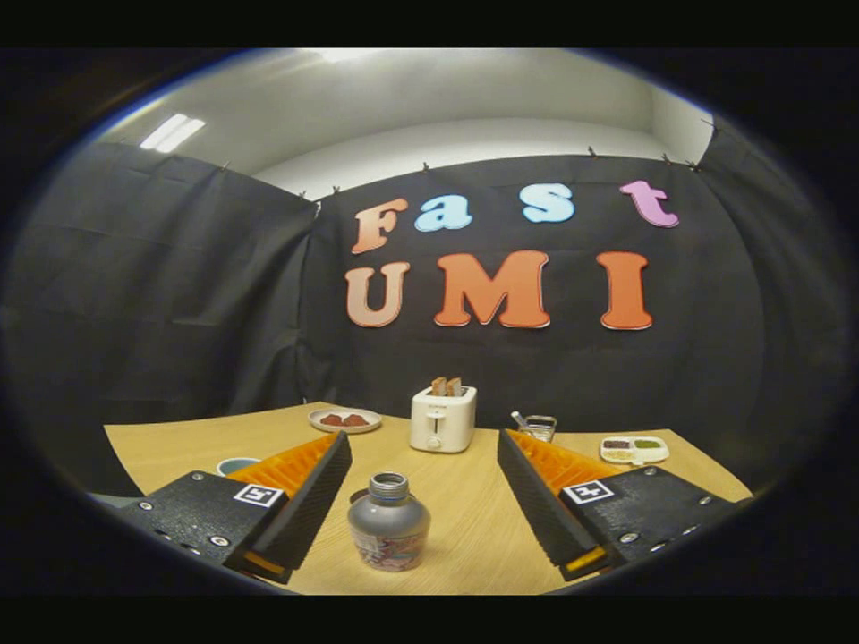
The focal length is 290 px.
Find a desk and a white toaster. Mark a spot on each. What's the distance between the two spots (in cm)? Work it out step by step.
Desk: at (474, 523), depth ≈ 30.6 cm
White toaster: at (443, 419), depth ≈ 57.7 cm
Difference in the image plane ≈ 9.2 cm
Depth difference = 57.7 - 30.6 = 27.1 cm
Distance = √(difference in the image plane² + depth difference²) = √(9.2² + 27.1²) = 28.6 cm
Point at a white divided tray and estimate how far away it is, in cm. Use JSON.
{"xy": [633, 450], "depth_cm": 45.5}
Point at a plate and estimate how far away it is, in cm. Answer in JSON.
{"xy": [344, 419], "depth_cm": 80.4}
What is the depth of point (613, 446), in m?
0.50
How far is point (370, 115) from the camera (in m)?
1.18
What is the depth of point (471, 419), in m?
0.62
